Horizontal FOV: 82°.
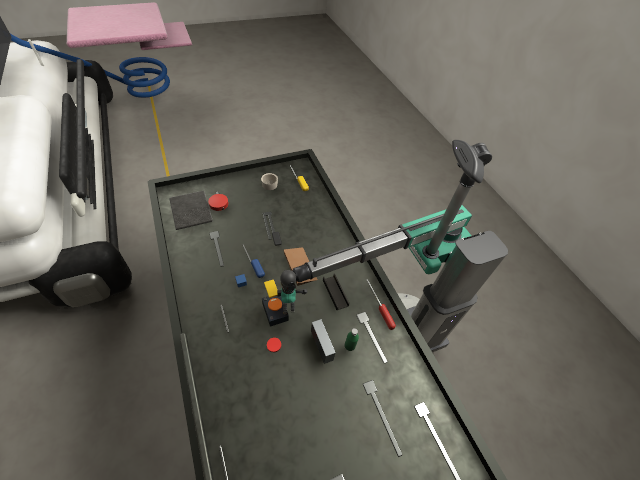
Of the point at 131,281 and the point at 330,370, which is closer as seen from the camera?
the point at 330,370

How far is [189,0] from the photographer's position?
5.630 m

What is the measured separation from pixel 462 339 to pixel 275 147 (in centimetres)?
271.6

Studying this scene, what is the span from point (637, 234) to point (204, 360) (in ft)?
10.215

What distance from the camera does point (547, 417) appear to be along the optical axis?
2485mm

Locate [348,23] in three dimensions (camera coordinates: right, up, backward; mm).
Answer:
(458, 3478, -5885)

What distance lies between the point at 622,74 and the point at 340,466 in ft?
10.087

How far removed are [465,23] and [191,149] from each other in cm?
311.5

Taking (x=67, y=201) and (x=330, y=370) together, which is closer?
(x=330, y=370)

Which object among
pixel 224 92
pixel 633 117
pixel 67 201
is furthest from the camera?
pixel 224 92

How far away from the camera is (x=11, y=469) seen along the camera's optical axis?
6.898 feet

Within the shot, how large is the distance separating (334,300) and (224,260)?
0.667 metres

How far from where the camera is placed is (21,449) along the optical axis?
2.166 meters

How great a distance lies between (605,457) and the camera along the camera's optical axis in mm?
2355

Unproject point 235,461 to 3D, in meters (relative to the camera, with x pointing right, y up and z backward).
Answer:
(-0.341, -0.893, -1.477)

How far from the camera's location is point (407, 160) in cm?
410.3

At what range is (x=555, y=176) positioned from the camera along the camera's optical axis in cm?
320.2

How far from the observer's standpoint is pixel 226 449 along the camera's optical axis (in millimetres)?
1501

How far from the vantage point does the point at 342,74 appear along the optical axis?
5.209 meters

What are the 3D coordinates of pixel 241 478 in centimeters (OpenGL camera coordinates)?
(-30.9, -93.9, -144.3)

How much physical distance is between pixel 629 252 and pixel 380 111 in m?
3.019

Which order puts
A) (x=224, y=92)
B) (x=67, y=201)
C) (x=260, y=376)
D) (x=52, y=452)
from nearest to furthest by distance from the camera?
(x=260, y=376)
(x=52, y=452)
(x=67, y=201)
(x=224, y=92)

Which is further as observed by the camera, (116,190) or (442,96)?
(442,96)
